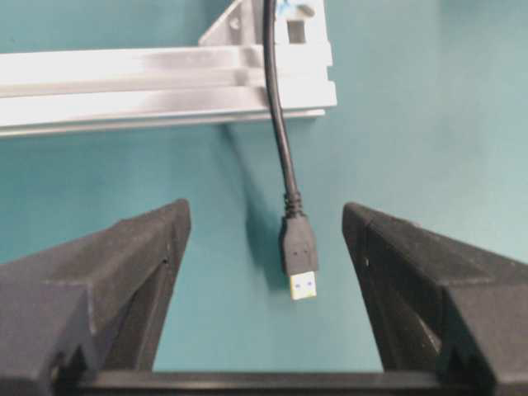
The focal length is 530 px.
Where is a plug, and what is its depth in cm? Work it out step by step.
Position in the image: (298, 238)
Opposite edges: (294, 215), (304, 298)
Size in the image = sqrt((304 - 294)**2 + (298 - 215)**2) = 84 px
Physical size ~ 4.2 cm
Distance = focal length * physical size / size in the image = 530 * 4.2 / 84 = 26.5 cm
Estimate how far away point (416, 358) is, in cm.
11.4
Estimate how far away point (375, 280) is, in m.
0.132
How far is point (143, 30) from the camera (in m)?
0.262
